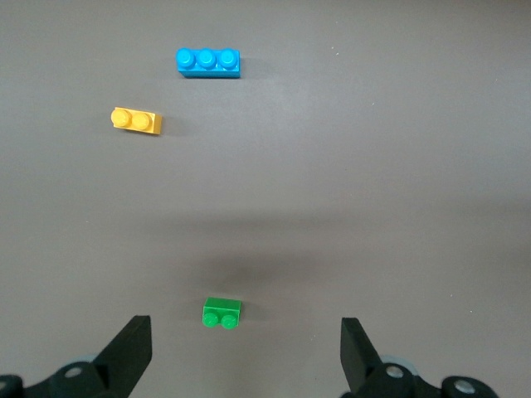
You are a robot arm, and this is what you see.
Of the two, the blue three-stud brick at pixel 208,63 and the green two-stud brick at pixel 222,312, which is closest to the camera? blue three-stud brick
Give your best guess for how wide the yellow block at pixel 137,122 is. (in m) 0.033
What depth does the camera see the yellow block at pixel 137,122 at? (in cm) 48.7
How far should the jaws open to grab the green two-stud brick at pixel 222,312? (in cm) 6.5
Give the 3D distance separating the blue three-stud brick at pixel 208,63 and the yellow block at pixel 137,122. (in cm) 14.0
